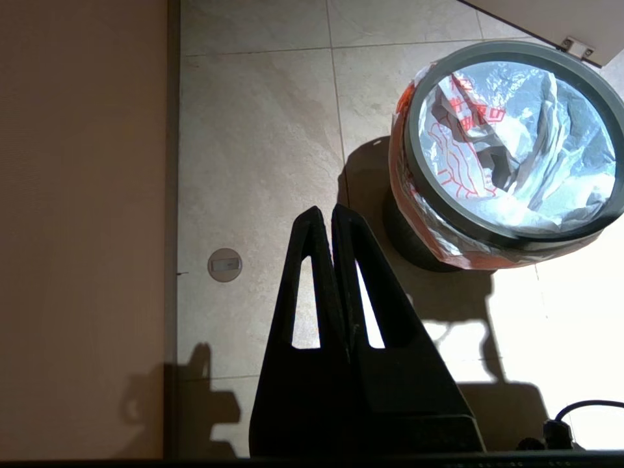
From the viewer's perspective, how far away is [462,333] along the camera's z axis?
729 millimetres

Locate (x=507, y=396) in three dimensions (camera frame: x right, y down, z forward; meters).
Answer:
(0.317, 0.266, 0.701)

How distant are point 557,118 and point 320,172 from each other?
1.242 ft

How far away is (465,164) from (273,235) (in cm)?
33.5

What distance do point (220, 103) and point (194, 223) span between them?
26.4 cm

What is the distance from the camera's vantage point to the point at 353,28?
88.9 cm

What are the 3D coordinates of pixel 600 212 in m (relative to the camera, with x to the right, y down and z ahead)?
(0.311, -0.023, 0.471)

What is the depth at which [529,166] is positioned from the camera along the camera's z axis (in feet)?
1.836

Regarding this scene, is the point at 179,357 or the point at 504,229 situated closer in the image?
the point at 504,229

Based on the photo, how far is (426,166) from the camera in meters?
0.470

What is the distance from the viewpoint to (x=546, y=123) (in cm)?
55.4

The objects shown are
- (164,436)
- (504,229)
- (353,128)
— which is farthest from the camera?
(353,128)

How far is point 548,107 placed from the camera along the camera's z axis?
551 millimetres

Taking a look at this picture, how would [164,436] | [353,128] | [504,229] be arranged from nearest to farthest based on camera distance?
1. [504,229]
2. [164,436]
3. [353,128]

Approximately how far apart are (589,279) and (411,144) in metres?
0.500

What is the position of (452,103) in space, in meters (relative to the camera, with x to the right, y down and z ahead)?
(0.178, -0.168, 0.554)

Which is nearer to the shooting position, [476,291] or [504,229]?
[504,229]

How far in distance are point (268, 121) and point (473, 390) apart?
603 mm

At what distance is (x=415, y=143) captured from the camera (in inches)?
18.86

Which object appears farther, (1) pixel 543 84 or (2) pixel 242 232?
(2) pixel 242 232

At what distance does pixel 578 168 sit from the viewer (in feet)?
1.726

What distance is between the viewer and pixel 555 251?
0.463m

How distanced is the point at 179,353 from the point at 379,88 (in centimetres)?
62.3
